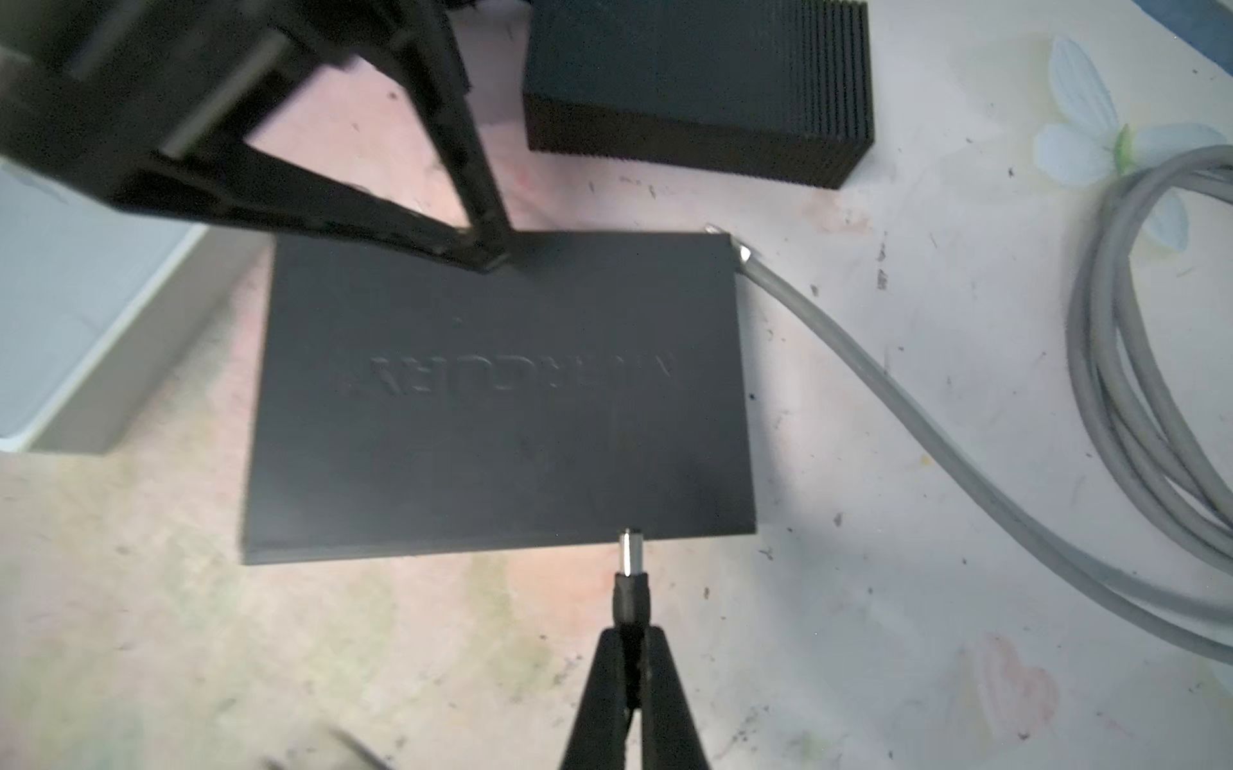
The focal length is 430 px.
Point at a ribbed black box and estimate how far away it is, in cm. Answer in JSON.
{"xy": [700, 86], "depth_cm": 17.4}
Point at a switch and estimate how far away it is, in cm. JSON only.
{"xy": [499, 400], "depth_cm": 14.4}
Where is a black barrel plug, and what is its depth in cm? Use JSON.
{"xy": [630, 591], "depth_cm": 9.5}
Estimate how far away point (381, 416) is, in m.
0.139
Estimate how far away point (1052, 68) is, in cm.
22.9
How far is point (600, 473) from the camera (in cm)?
14.3
